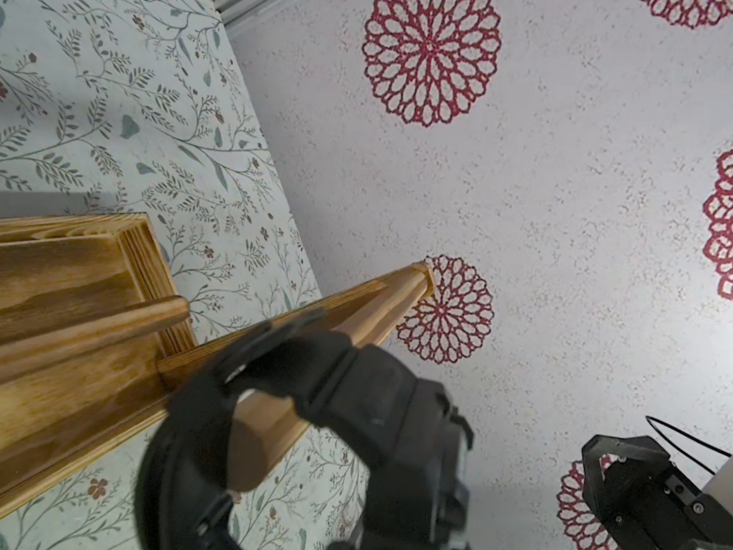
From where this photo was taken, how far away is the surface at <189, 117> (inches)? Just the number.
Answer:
22.4
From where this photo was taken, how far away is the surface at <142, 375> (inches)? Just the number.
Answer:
15.7
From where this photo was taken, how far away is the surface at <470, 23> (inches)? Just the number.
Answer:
26.9
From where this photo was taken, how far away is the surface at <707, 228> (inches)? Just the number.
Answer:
24.2
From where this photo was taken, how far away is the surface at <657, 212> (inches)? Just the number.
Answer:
25.0
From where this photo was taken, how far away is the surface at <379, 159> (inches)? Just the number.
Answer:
29.9
